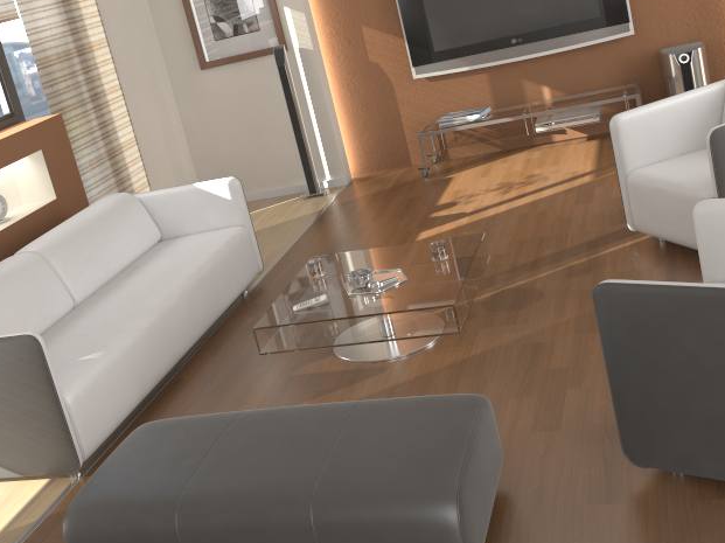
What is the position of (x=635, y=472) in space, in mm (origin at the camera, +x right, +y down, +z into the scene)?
(850, 624, 3359)

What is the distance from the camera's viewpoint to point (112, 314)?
4.88 m

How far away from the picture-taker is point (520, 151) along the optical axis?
304 inches

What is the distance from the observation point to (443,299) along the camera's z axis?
4310 millimetres

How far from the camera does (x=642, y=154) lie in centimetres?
519

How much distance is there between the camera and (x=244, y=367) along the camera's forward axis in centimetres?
492

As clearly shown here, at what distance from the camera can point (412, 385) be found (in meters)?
4.31

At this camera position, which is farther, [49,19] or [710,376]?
[49,19]

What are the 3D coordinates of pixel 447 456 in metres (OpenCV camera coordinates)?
(0.24, 0.52, 3.01)

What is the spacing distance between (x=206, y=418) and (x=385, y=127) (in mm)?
4762

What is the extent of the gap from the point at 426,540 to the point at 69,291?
290cm

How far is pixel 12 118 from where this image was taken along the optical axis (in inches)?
251

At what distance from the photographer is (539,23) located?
7384 millimetres

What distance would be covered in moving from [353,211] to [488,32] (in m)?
1.67

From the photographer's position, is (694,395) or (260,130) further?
(260,130)

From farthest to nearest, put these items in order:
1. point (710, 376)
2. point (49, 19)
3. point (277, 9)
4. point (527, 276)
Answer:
point (277, 9), point (49, 19), point (527, 276), point (710, 376)

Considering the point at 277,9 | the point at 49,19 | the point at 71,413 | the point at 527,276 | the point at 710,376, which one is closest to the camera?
the point at 710,376

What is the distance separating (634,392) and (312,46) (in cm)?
507

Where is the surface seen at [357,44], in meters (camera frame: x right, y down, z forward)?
(-0.03, -1.73, 7.85)

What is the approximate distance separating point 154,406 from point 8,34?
123 inches

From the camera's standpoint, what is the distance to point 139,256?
586 centimetres

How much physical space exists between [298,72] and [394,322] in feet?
12.3

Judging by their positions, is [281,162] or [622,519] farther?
[281,162]
